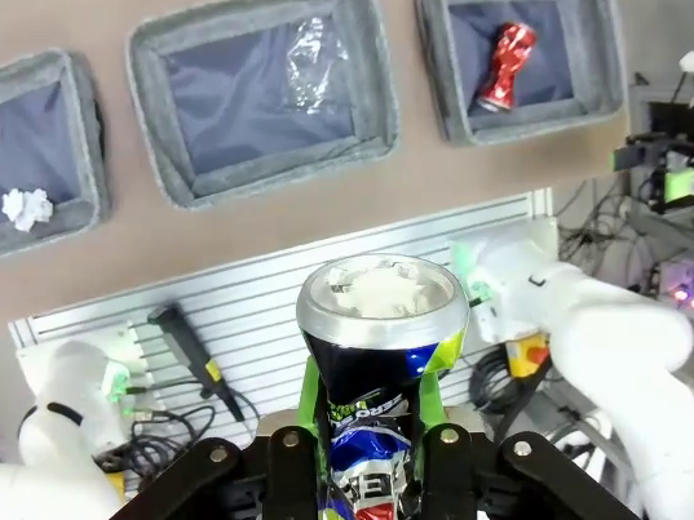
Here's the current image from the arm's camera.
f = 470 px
Please verify whether the lens is less than 30 centimetres from the surface at (x=96, y=26). Reply YES or NO. NO
What distance separates the surface at (x=312, y=483) from the camera? Measure in cm. 9.4
What distance separates the surface at (x=429, y=395) from the camera? Measure in cm. 12.3
So is the surface at (x=32, y=200) further from the camera than 26 centimetres, would you say? Reply YES or NO. YES
